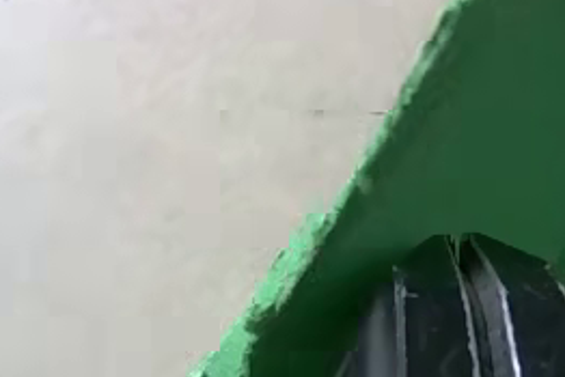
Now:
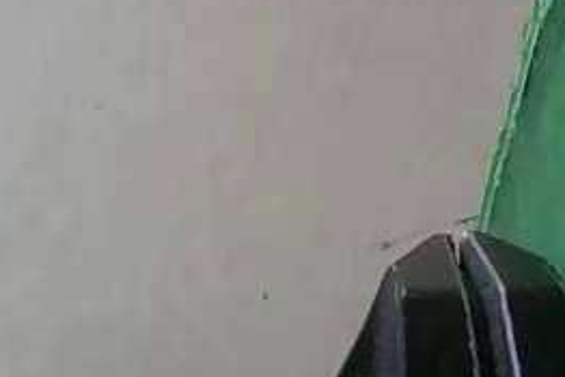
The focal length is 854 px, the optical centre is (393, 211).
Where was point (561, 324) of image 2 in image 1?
on the gripper
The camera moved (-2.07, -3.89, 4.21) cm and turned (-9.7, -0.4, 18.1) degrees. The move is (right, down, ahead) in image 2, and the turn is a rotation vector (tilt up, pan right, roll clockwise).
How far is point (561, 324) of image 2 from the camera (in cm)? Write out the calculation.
In image 1: it moves with the camera, so can't triangulate
Depth ~ 7.4 cm
